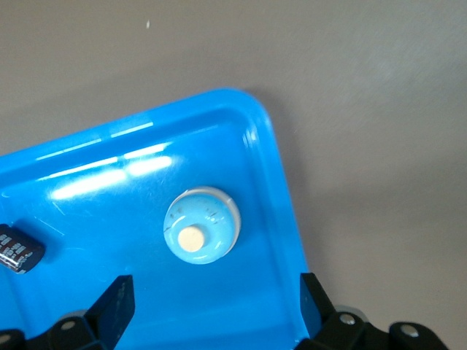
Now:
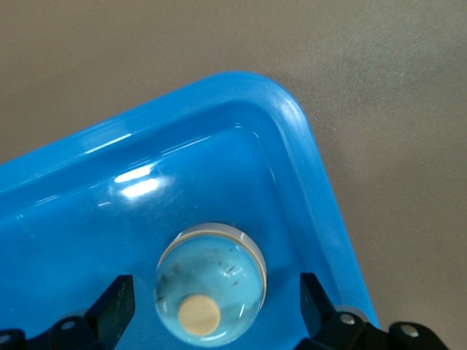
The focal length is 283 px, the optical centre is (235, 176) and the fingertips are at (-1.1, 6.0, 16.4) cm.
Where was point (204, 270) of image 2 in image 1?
[197, 213]
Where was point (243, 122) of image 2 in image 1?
[231, 121]
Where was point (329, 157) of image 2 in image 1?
[289, 150]
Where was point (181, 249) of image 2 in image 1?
[184, 199]
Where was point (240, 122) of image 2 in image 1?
[229, 122]
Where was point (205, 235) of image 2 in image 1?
[200, 192]
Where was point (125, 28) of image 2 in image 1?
[156, 52]
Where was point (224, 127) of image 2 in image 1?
[218, 124]
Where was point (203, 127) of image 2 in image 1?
[204, 123]
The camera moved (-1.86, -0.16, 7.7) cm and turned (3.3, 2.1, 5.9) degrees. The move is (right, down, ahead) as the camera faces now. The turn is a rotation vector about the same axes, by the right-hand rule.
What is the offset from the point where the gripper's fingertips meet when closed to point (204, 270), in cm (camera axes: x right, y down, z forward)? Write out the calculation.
Same point in image 1: (197, 213)
Lens distortion: small
With the camera's turn undone = (197, 213) rotated by (-3.3, -2.1, -5.9) degrees = (191, 234)
Parallax in y = 234 - 270 = -36 px
Pixels from centre = 234 - 176 = 58 px
Depth = (focal length · move down - pixels from centre · move ahead) / parallax = (283 · (-0.16) - 58 · 7.7) / (-36) = (-45.28 - 446.6) / (-36) = -491.88 / (-36) = 13.7 cm
Right of the camera = (x - centre x) · depth / focal length = (204 - 235) · 13.7 / 283 = -1.5 cm
Down from the camera = (y - centre y) · depth / focal length = (270 - 176) · 13.7 / 283 = 4.6 cm
From the fingertips = (right, down, depth) - fingertips = (-1.5, 4.6, 13.7) - (-1.1, 6.0, 16.4) = (-0.4, -1.4, -2.7) cm
Would closing now pinch that exact spot? maybe
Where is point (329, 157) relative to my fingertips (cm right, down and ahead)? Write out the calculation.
Same point in image 1: (289, 150)
Lens distortion: small
With the camera's turn undone = (289, 150) rotated by (-3.3, -2.1, -5.9) degrees = (276, 162)
Parallax in x = 276 - 329 = -53 px
Pixels from centre = 276 - 235 = 41 px
Depth = (focal length · move right - pixels from centre · move ahead) / parallax = (283 · (-1.86) - 41 · 7.7) / (-53) = (-526.38 - 315.7) / (-53) = -842.08 / (-53) = 15.9 cm
Right of the camera = (x - centre x) · depth / focal length = (329 - 235) · 15.9 / 283 = 5.3 cm
Down from the camera = (y - centre y) · depth / focal length = (157 - 176) · 15.9 / 283 = -1.1 cm
From the fingertips = (right, down, depth) - fingertips = (5.3, -1.1, 15.9) - (-1.1, 6.0, 16.4) = (6.4, -7.1, -0.5) cm
Would closing now pinch that exact spot? no
